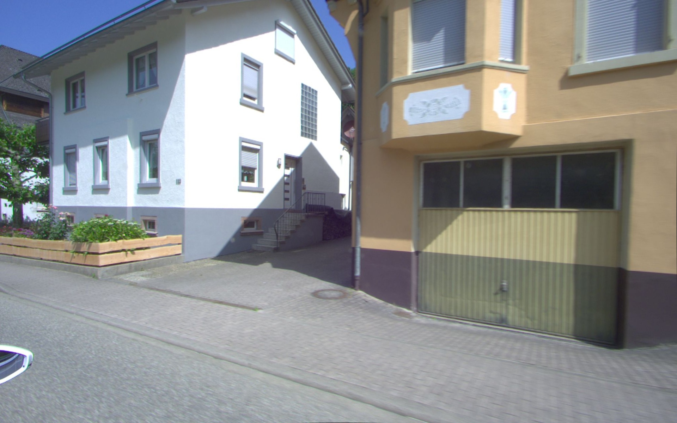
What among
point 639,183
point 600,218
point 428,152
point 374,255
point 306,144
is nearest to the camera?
point 639,183

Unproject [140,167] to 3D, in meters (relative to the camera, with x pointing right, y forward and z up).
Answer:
(-6.78, 11.82, 1.66)

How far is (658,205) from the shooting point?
4.71 m

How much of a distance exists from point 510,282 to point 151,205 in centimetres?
1078

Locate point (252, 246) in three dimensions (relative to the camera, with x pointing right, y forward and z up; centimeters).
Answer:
(-316, 1273, -101)

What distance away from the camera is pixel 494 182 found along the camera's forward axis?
6.03 metres

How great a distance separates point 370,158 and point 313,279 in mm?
3081

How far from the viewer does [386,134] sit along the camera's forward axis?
646 centimetres

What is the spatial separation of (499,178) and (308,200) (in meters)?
10.6

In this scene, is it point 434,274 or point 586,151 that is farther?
point 434,274

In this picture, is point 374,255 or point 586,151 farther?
point 374,255

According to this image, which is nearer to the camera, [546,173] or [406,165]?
[546,173]

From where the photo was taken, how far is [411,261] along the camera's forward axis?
6.56 metres

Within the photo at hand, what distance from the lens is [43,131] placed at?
15722mm

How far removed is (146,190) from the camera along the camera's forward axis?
1163cm

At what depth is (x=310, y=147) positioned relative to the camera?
15.8 metres

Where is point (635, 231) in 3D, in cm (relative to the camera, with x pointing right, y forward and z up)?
(415, 485, -18)

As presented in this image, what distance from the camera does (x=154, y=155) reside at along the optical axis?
461 inches

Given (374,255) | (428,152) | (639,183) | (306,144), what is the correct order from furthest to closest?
(306,144)
(374,255)
(428,152)
(639,183)

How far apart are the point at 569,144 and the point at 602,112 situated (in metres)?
0.57

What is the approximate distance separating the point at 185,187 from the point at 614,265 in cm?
1044

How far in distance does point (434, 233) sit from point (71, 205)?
50.1 feet

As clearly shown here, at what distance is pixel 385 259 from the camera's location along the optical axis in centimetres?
680
